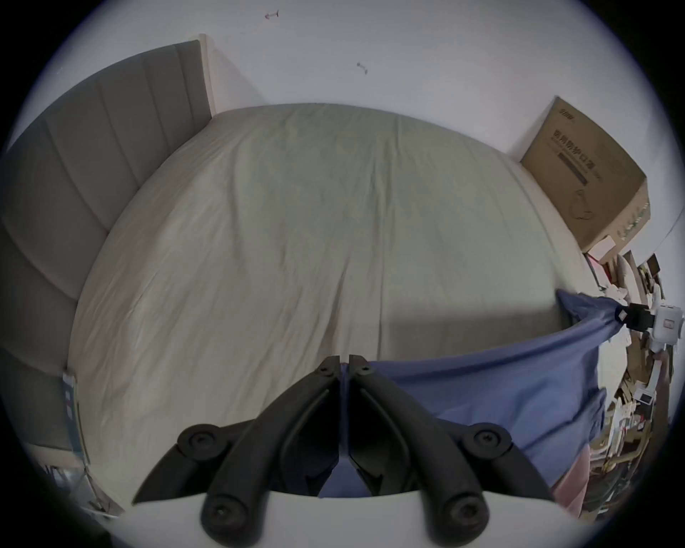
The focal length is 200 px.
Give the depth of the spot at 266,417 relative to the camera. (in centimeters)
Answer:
5.6 cm from the camera.
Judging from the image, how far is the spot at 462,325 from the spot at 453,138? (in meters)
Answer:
My estimate is 0.722 m.
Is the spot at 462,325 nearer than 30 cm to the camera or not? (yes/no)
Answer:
Yes.
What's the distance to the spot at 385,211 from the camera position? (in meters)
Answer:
Estimated at 0.297 m.
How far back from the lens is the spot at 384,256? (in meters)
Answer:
It's roughly 0.254 m from the lens.
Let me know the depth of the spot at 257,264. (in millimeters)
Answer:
Looks like 230 mm.
